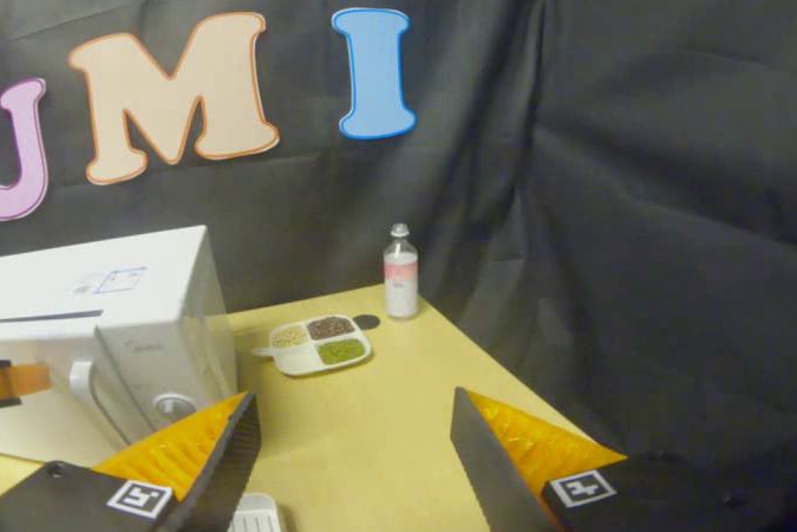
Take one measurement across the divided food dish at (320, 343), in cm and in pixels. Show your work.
True size ~ 17.1 cm
Opposite edges: (263, 356), (365, 336)
Apparent size = sqrt((365 - 263)**2 + (356 - 336)**2) = 104 px
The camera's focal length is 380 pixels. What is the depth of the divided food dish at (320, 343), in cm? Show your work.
Depth = focal length * true size / apparent size = 380 * 17.1 / 104 = 62.5 cm
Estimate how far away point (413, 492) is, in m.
0.315
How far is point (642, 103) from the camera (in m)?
0.519
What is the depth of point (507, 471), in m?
0.079
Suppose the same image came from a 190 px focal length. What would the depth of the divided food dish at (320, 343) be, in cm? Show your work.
Depth = focal length * true size / apparent size = 190 * 17.1 / 104 = 31.2 cm
